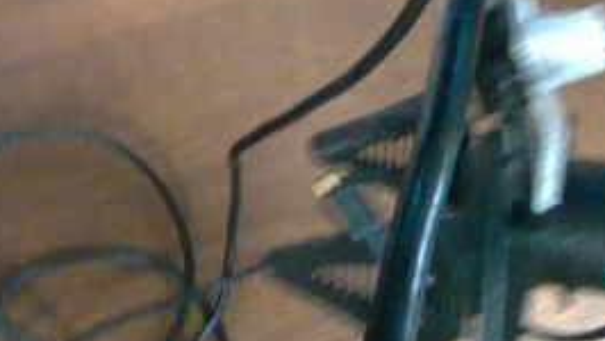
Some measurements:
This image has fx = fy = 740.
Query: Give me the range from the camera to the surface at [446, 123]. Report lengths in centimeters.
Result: The surface at [446, 123] lies at roughly 9.0 centimeters from the camera.
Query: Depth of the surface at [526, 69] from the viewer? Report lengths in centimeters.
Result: The surface at [526, 69] appears at a camera distance of 25.1 centimeters.
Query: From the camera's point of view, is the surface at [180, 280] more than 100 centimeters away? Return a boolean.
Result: False
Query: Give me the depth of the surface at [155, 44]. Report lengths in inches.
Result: The estimated depth of the surface at [155, 44] from the camera is 19.9 inches.
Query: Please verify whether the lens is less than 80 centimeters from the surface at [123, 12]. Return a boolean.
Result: True
